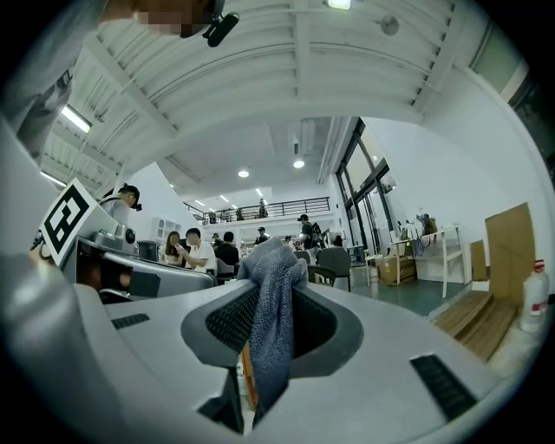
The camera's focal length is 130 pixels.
closer: the surface at (x=154, y=204) or the surface at (x=273, y=170) ... surface at (x=154, y=204)
camera-to-surface at (x=238, y=244) distance (feet) ... 22.2
closer: the surface at (x=200, y=264) or the surface at (x=251, y=191) ... surface at (x=200, y=264)
the surface at (x=385, y=215) z-depth (feet) ... 9.9
camera depth of the surface at (x=290, y=179) (feet) ... 24.6
distance from the surface at (x=154, y=204) to the surface at (x=251, y=191) (feet) ... 16.9
